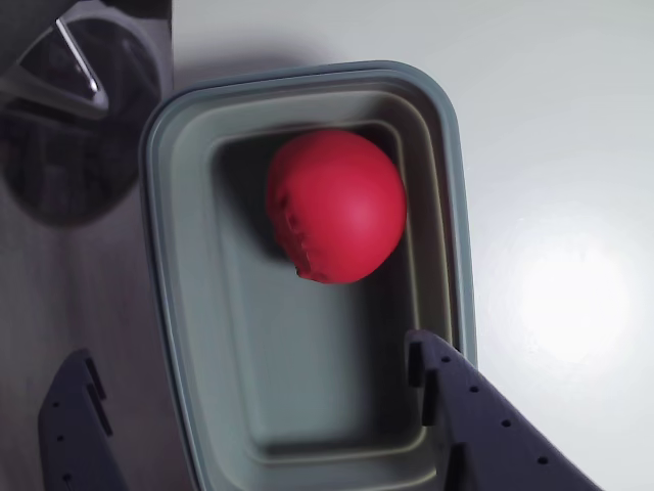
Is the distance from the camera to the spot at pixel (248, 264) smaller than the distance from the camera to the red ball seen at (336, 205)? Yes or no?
no
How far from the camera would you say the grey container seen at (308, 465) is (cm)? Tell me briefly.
I'd say 24.8 cm.
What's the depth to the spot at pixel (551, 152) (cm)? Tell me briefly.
Roughly 29.5 cm.
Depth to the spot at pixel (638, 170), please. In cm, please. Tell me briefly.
Depth: 29.5 cm.
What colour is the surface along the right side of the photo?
The surface on the right is white.
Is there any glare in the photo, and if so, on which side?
Yes, there is a bright patch of glare on the right side.
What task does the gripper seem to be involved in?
Picking up or placing a ball in a container
